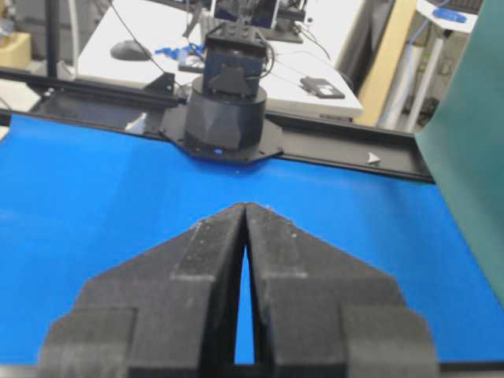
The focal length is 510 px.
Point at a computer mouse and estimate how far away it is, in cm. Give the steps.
Location: (130, 51)
Edge pixels: (110, 50), (148, 50)
Apparent span = 148 − 110 = 38 px
Physical span ≈ 8.7 cm
Distance from the camera = focal length × physical span ÷ apparent span = 510 × 8.7 ÷ 38 = 116.8 cm
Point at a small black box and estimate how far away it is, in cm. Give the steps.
Location: (320, 87)
Edge pixels: (300, 85), (340, 91)
Apparent span = √((340 − 300)² + (91 − 85)²) = 40 px
Physical span ≈ 9.5 cm
Distance from the camera = focal length × physical span ÷ apparent span = 510 × 9.5 ÷ 40 = 121.1 cm
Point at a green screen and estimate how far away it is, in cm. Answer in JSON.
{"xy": [469, 149], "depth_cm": 75.3}
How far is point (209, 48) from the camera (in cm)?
73.9
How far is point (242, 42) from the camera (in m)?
0.732
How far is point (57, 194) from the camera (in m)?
0.628
